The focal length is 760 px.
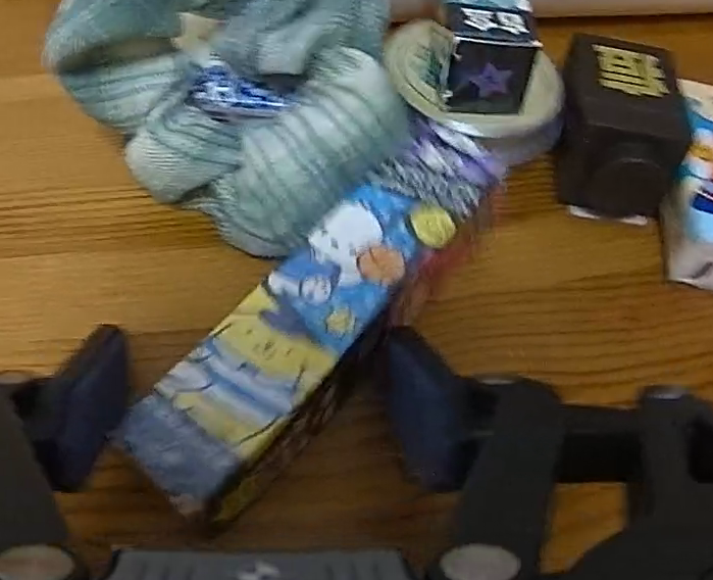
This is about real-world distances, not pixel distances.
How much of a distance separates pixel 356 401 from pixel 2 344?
3.35 inches

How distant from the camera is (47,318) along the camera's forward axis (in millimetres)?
176

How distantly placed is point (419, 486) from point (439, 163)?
0.248 ft

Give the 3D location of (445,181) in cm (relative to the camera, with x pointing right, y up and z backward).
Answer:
(2.1, 2.5, -17.9)

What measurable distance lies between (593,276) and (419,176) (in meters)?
0.059

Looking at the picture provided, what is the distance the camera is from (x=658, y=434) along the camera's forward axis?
9.1 cm

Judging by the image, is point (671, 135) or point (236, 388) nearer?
point (236, 388)

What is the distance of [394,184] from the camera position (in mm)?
177

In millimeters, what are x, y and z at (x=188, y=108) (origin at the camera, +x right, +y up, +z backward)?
(-39, 42, -171)

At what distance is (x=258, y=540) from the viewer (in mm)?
153

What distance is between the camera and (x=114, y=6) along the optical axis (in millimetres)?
149

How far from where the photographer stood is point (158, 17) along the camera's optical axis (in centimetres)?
15.5

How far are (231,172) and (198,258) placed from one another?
0.027 meters

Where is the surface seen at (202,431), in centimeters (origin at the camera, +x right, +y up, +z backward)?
(-2.8, -2.7, -13.9)

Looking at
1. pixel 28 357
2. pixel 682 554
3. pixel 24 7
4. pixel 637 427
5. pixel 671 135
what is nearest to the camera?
pixel 682 554

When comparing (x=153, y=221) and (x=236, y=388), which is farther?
(x=153, y=221)

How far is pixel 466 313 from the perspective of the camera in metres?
0.190

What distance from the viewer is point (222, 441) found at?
138mm

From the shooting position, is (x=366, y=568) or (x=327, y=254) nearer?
(x=366, y=568)

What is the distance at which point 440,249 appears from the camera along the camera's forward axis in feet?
0.559

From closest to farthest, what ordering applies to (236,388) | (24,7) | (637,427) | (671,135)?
(637,427) → (236,388) → (671,135) → (24,7)

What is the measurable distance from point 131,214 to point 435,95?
0.087m

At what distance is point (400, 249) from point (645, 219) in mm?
88
